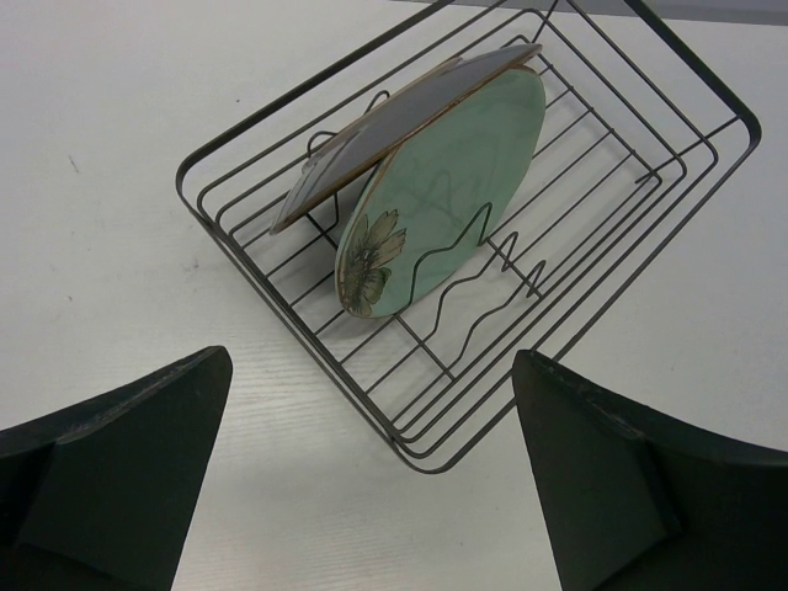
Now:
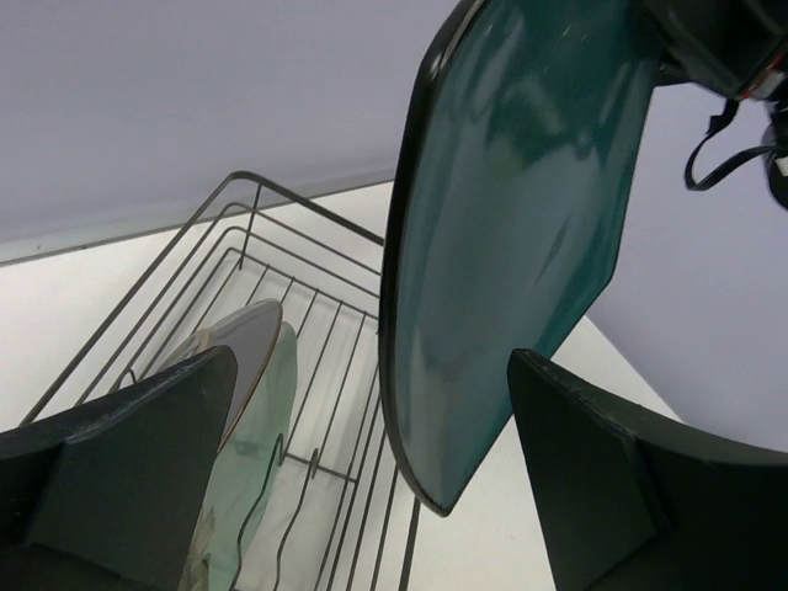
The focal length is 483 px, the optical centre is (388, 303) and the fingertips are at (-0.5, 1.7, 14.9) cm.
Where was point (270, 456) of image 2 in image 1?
[471, 217]
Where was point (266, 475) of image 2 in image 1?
[461, 237]
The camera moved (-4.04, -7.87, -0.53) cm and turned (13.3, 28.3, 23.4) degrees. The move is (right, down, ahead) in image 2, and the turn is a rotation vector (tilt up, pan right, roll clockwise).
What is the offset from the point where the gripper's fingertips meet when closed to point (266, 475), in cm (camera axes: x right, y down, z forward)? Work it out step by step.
In image 1: (461, 237)
Lens distortion: small
With the camera's turn undone = (461, 237) rotated by (-13.3, -28.3, -23.4) degrees = (210, 375)
Shift in y = 375 - 475 = -100 px
Pixels from centre = 375 - 303 = 72 px
Depth = (focal length × move down - pixels from centre × move ahead) / shift = (483 × (-7.87) - 72 × (-0.53)) / (-100) = (-3801.21 - (-38.16)) / (-100) = -3763.05 / (-100) = 37.6 cm
Right of the camera ≈ -9.6 cm
Down from the camera ≈ 13.5 cm
Offset = (right, down, depth) - fingertips = (-9.6, 13.5, 37.6) - (-0.5, 1.7, 14.9) = (-9.1, 11.8, 22.7) cm
Would closing now pinch that exact spot? no
